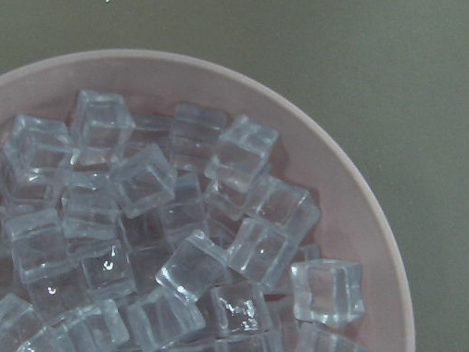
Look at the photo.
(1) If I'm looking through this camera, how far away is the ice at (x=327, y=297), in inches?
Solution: It's 6.9 in away.
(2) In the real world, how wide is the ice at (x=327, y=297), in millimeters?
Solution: The ice at (x=327, y=297): about 26 mm.
